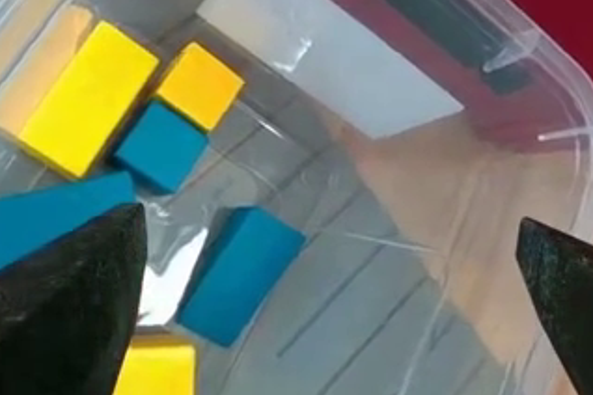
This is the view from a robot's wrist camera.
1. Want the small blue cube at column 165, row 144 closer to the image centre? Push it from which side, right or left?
left
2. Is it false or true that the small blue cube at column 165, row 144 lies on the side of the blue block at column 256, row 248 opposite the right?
true
